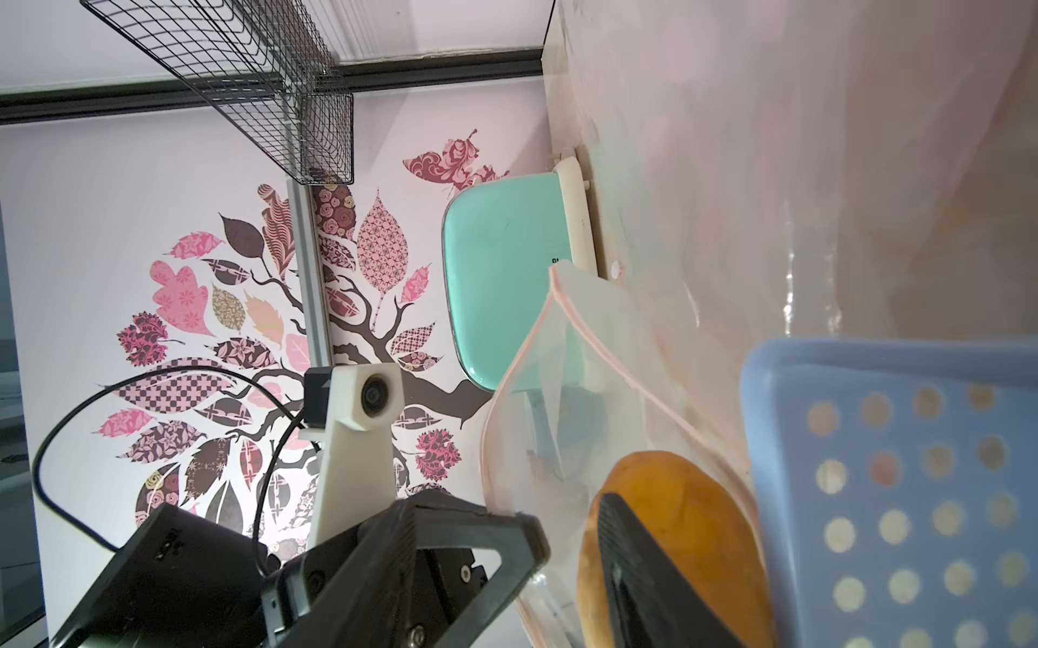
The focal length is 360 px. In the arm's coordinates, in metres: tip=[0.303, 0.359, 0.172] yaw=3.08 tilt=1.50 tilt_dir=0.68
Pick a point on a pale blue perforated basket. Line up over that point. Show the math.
Pale blue perforated basket: pixel (892, 433)
Where the gripper would land: (832, 483)
Offset right in the picture ≈ -0.010 m (measured in the arm's xy plane; from this camera angle, the point appears right of the landing spot)
Offset up in the picture ≈ 0.001 m
Picture right, in the arm's axes = (cos(yaw), sin(yaw)) = (cos(3.08), sin(3.08)) = (-0.998, 0.062)
Picture up, in the arm's axes = (-sin(yaw), cos(yaw)) = (-0.062, -0.998)
Move = offset right * picture right + offset up * picture up = -0.010 * (-0.998, 0.062) + 0.001 * (-0.062, -0.998) = (0.010, -0.002) m
Target = tip + move = (0.303, 0.359) + (0.010, -0.002) = (0.313, 0.357) m
Distance to move = sqrt(0.010^2 + (-0.002)^2) = 0.010 m
Lined up before moving (within 0.02 m)? 0.010 < 0.02, so yes
